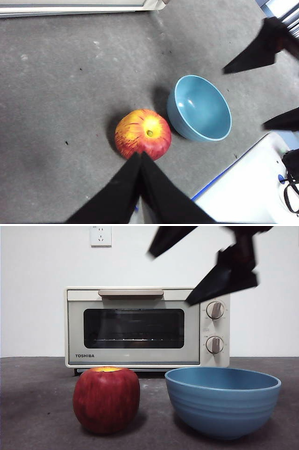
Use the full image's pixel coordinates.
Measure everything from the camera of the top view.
In the left-right direction, the blue bowl at <200, 108> is displaced from the claw by 0.12 m right.
The dark red apple at <143, 133> sits 0.18 m from the gripper's fingertips.
To be level with the blue bowl at <200, 108>, the gripper must still advance 0.31 m.
